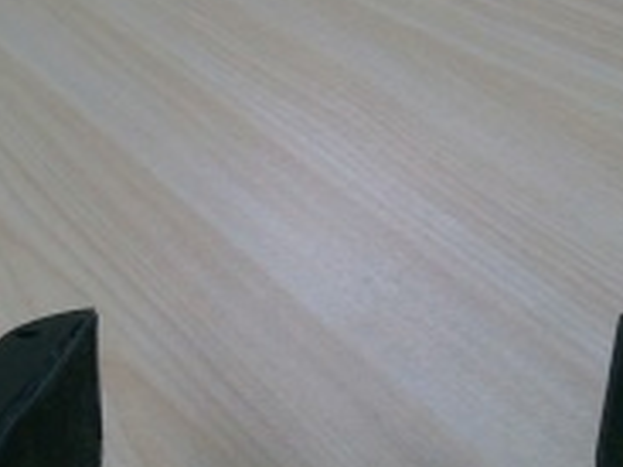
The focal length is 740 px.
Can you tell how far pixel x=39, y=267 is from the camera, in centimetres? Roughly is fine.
17 centimetres
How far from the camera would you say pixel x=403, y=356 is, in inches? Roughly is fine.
6 inches
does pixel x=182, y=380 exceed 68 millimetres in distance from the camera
Yep
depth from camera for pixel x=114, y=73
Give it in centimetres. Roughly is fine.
22 centimetres
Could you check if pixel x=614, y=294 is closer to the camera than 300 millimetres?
Yep
